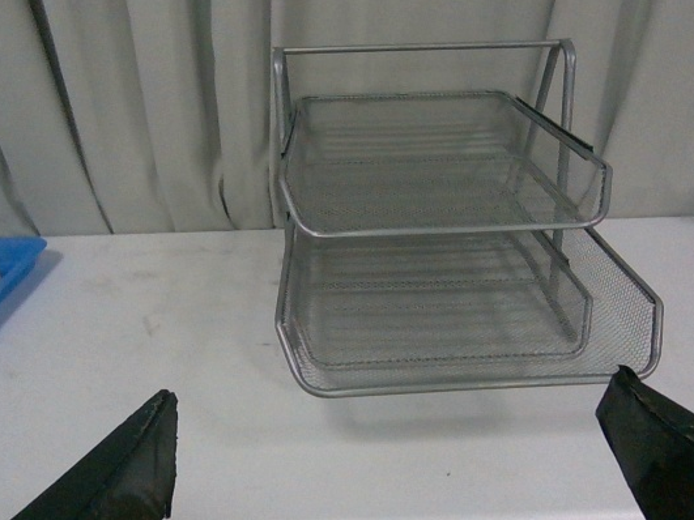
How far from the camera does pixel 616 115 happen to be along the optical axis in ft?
2.23

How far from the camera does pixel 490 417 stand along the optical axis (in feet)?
1.45

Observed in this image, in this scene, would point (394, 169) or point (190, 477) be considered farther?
point (394, 169)

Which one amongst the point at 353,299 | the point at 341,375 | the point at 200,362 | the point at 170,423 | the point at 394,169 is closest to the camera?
the point at 170,423

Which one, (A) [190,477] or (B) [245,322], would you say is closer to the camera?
(A) [190,477]

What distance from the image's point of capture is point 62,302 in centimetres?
60.7

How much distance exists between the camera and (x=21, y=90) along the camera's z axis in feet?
2.03

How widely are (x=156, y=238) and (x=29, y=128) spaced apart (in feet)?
0.69

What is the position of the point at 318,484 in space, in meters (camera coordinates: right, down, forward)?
(-0.022, 0.170, 0.387)

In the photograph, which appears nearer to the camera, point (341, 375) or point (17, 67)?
point (341, 375)

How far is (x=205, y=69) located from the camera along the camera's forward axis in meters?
0.63

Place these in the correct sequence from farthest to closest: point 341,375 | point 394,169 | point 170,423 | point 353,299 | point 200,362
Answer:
point 394,169 → point 353,299 → point 200,362 → point 341,375 → point 170,423

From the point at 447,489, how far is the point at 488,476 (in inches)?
1.36

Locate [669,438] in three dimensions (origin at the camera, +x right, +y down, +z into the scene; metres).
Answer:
(0.049, 0.027, 0.079)

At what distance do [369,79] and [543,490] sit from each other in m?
0.49

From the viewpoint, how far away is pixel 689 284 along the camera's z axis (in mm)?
624

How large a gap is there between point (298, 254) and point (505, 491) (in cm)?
25.1

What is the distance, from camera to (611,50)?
640mm

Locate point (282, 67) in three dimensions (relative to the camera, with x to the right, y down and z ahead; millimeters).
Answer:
(-62, -186, 506)

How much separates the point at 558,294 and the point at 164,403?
463 mm

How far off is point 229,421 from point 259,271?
0.25 metres

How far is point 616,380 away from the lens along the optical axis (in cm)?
9.5

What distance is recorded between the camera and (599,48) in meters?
0.64
